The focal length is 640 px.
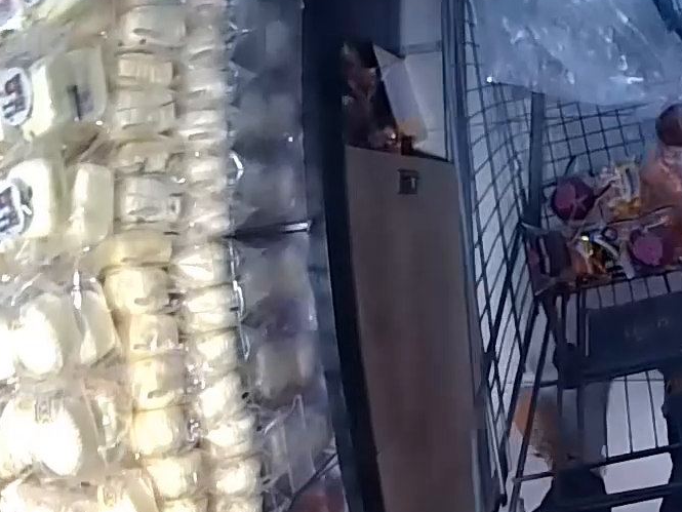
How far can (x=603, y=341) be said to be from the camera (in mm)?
725

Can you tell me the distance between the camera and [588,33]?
2.832 feet

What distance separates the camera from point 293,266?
0.780 meters

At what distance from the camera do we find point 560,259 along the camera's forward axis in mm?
870

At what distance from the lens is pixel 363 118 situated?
122.5 centimetres

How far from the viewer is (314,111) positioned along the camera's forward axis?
2.657 ft

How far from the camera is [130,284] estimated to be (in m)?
0.537

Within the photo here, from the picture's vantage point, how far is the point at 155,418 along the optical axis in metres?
0.554

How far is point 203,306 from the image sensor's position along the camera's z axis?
2.009 feet
